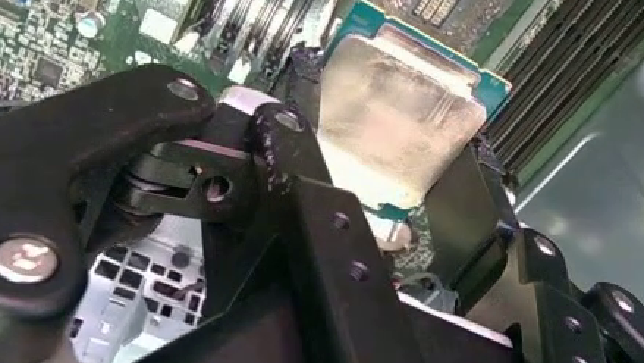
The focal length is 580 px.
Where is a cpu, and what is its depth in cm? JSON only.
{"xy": [401, 130], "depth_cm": 14.7}
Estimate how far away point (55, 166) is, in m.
0.073
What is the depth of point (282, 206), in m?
0.091
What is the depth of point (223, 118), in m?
0.114
